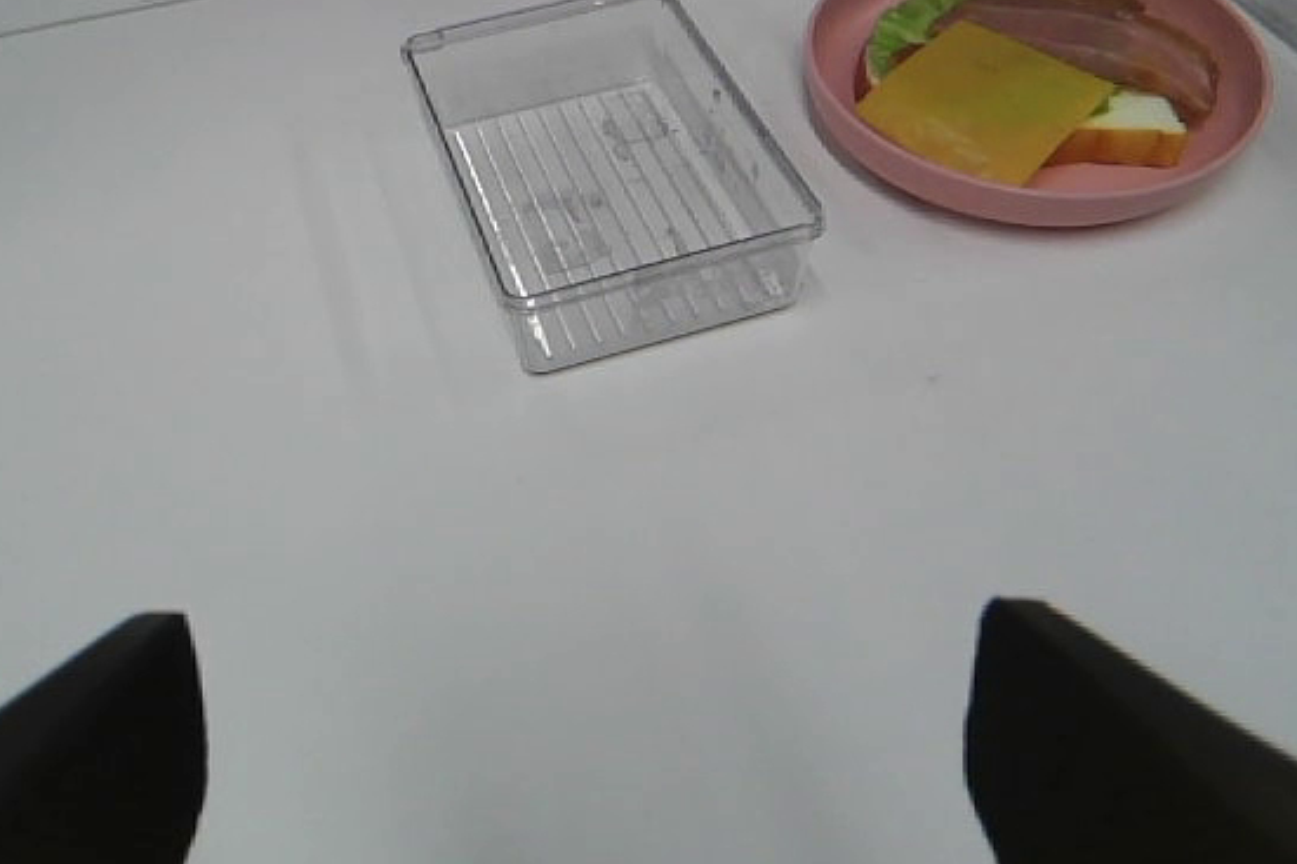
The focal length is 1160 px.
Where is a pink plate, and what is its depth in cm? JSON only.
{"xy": [1065, 196], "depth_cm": 49.2}
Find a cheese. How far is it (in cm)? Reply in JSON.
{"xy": [980, 104], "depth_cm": 53.2}
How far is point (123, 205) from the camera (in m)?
0.552
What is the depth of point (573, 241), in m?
0.524
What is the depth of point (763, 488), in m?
0.432
